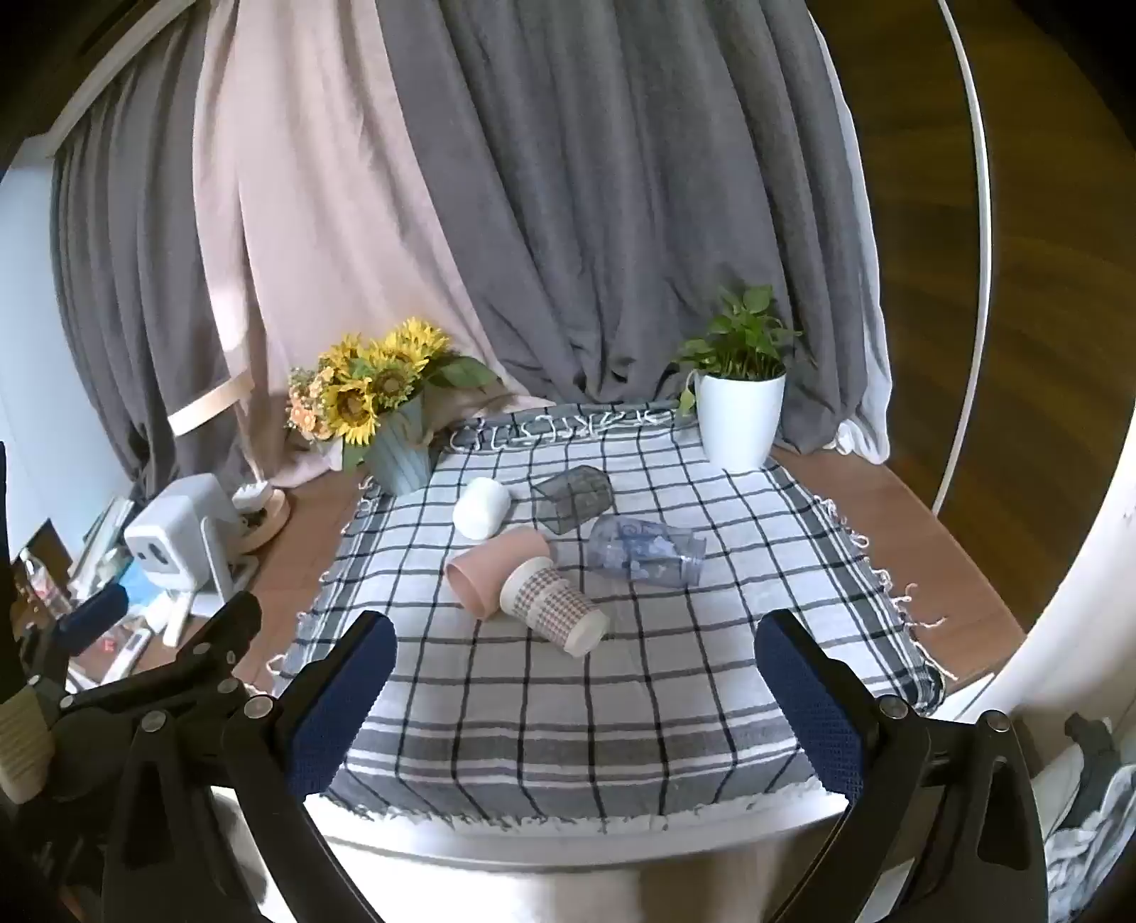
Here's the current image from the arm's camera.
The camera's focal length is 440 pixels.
Moving straight at a fixed speed, which of the potted plant or the houndstooth paper cup near x=554, y=608 would take the camera fewer seconds to touch?
the houndstooth paper cup
Starting from the centre of the picture, which direction leads away from the potted plant, left or right?
left
In a copy of this image mirrored left-to-right, is the potted plant to the right or left of the pink cup near x=490, y=569?
left
If the robot collected items in top-down order as shown in the photo, which of the houndstooth paper cup near x=554, y=608 or the potted plant would be collected earlier?
the potted plant
